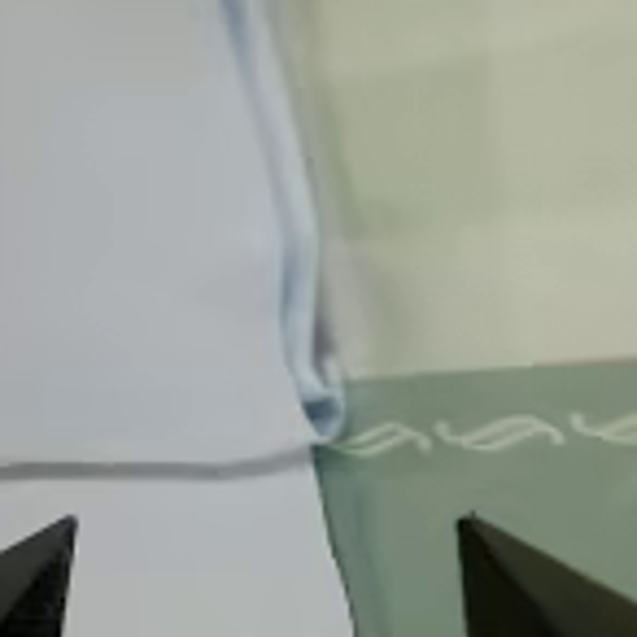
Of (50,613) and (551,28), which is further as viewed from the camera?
(551,28)

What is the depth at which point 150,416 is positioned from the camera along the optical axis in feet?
1.035

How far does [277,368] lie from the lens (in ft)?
0.963

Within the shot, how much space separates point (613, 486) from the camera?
0.896ft

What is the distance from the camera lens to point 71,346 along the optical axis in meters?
0.315

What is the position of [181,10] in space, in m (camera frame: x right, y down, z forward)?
(-0.036, -0.080, 0.262)

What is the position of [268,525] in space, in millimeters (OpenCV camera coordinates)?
(-16, 66, 317)

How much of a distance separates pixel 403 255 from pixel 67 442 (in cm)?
13.7

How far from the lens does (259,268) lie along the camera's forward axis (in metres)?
0.283

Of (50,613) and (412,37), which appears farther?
(412,37)

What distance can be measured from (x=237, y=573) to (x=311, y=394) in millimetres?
76

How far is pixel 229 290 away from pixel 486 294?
0.074 m

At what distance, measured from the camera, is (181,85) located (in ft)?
0.885

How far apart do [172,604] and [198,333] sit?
107 millimetres

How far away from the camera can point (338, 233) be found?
271 mm

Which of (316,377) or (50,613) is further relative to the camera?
(316,377)

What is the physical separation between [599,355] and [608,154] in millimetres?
52

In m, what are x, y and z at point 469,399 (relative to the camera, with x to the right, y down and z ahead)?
(0.041, 0.022, 0.277)

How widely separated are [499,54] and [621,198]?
0.148 ft

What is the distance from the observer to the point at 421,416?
11.19 inches

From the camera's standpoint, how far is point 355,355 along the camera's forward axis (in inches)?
11.17
